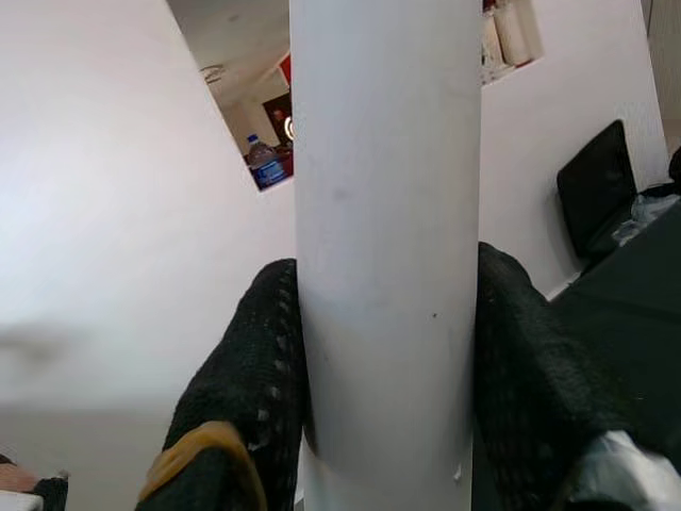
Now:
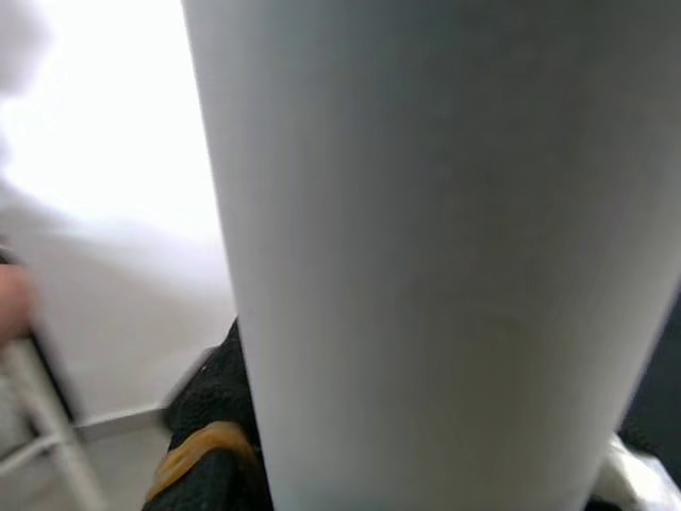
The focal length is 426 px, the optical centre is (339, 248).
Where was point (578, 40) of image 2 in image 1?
out of view
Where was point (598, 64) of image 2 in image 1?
out of view
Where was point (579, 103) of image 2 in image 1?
out of view
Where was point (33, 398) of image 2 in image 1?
out of view
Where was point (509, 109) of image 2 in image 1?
out of view
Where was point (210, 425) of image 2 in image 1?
on the gripper
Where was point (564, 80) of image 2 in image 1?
out of view
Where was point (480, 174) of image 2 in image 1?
out of view
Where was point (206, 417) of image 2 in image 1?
on the gripper
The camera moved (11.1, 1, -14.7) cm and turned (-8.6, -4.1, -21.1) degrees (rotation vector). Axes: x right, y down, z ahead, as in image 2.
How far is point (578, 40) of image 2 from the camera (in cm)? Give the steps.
Same point in image 1: out of view, so can't triangulate
Depth by eye ≈ 3.5 cm
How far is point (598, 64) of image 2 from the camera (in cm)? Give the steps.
Same point in image 1: out of view, so can't triangulate
Depth by eye ≈ 3.5 cm
